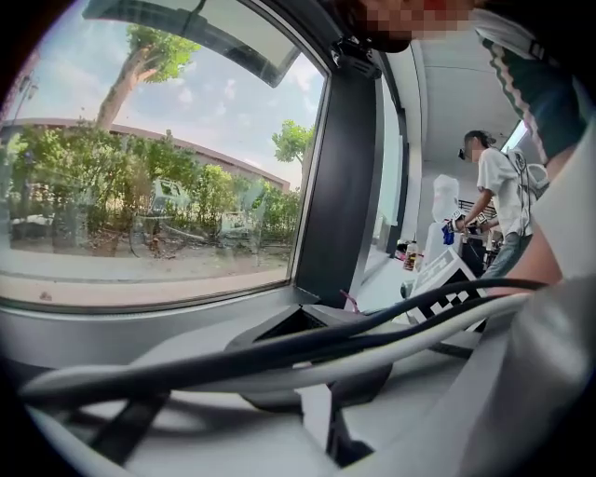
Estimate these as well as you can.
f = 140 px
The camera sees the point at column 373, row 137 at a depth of 19.7 centimeters.
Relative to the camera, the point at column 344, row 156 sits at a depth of 23.3 centimeters.
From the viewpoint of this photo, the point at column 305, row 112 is 24.5 centimeters away.
